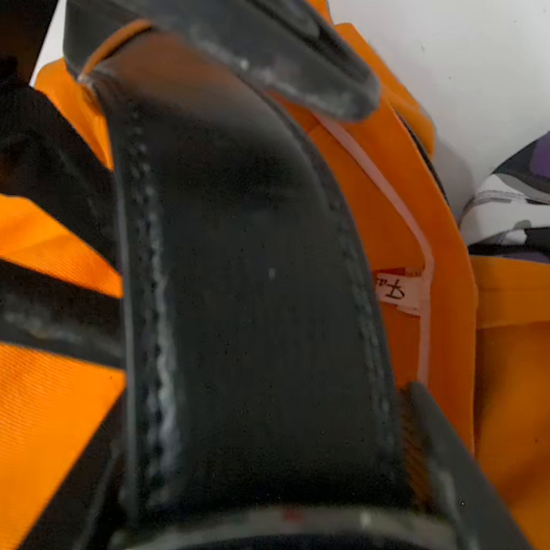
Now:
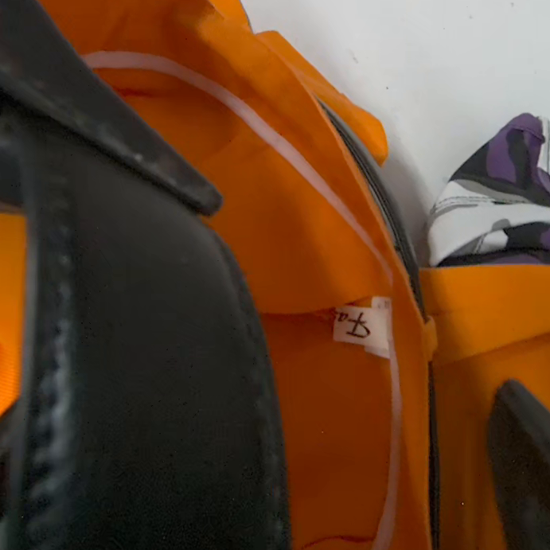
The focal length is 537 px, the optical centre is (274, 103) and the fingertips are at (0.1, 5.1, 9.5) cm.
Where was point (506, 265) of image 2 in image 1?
[518, 260]
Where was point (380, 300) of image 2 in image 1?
[414, 270]
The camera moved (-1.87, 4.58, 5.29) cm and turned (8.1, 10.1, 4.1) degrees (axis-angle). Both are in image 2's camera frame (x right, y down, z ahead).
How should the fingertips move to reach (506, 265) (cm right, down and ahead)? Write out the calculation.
Same point in image 1: (518, 260)
Lens distortion: small
With the camera's turn undone = (518, 260) rotated by (-8.1, -10.1, -4.1) degrees = (433, 319)
Shift in x = 433 − 506 = -73 px
Pixels from centre = 433 − 274 = 159 px
Depth = (focal length × move right − pixels from centre × move ahead) / shift = (537 × (-1.87) − 159 × 5.29) / (-73) = (-1004.19 − 841.11) / (-73) = -1845.3 / (-73) = 25.3 cm
Right of the camera ≈ 10.9 cm
Down from the camera ≈ 7.1 cm
From the fingertips = (right, down, depth) − fingertips = (10.9, 7.1, 25.3) − (0.1, 5.1, 9.5) = (10.8, 2.0, 15.8) cm
Is that point where the fingertips would close? no
